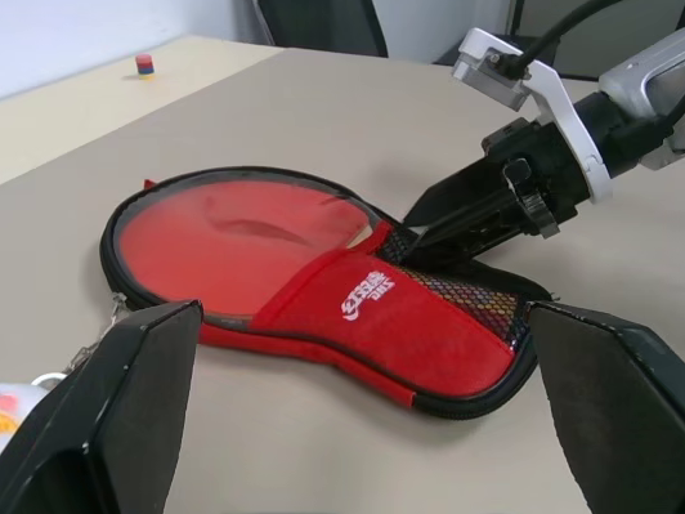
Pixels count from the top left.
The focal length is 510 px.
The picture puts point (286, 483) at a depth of 0.20 m.
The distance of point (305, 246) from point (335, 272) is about 0.04 m.
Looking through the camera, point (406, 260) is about 0.29 m away.
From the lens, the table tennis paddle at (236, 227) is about 0.33 m away.
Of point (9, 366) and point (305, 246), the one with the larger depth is point (305, 246).
